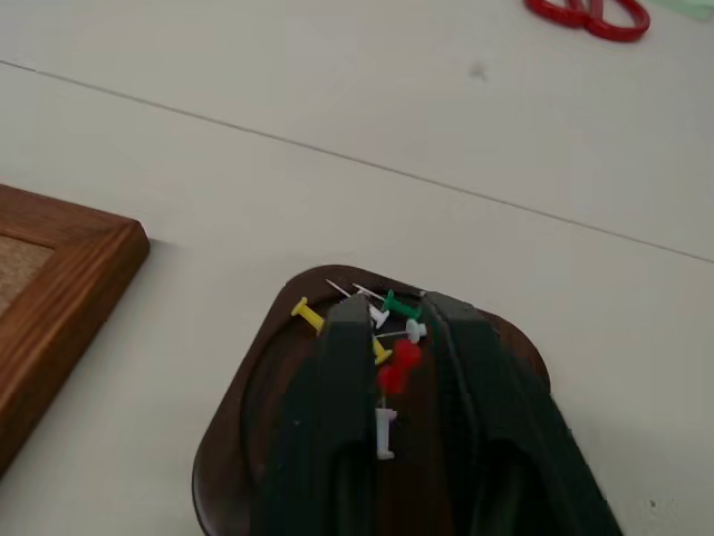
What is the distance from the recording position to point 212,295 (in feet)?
0.517

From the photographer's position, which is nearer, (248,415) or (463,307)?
(463,307)

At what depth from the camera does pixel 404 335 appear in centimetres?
14.7

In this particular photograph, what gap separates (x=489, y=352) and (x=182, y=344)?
110 mm

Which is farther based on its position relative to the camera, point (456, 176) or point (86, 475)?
point (456, 176)

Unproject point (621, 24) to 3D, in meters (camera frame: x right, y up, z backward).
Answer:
(0.206, 0.186, -0.335)

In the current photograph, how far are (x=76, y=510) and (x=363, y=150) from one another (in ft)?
0.573

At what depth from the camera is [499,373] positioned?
66 millimetres

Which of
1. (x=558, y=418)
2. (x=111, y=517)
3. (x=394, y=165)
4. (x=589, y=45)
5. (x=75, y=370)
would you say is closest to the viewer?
(x=558, y=418)

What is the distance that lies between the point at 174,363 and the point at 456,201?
0.137m

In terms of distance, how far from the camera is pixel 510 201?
20.9cm

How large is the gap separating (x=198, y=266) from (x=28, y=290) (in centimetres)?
5.2

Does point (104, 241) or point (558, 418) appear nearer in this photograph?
point (558, 418)

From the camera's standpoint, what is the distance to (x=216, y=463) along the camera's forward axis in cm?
11.7

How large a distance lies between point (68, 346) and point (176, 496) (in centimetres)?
5.6

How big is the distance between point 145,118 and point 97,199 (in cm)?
5.2

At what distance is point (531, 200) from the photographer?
0.212 m

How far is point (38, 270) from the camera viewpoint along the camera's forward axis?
0.452 ft

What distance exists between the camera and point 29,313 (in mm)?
129

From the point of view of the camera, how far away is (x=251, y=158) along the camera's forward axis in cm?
20.0

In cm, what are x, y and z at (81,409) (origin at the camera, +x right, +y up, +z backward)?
(-8.2, -4.3, -13.2)

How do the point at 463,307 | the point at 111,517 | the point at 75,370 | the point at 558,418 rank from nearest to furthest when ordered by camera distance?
the point at 558,418 → the point at 463,307 → the point at 111,517 → the point at 75,370

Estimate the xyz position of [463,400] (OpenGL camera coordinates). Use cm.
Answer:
(1.6, -1.9, -6.4)
